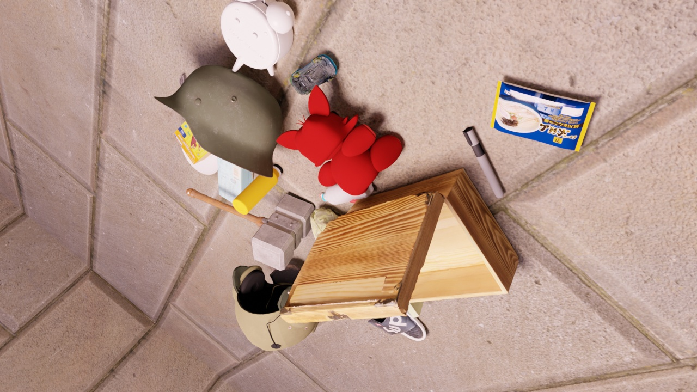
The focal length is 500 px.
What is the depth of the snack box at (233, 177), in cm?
124.3
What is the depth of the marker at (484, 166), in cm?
84.4
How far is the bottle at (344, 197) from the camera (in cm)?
106.6
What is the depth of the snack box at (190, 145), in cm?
118.2
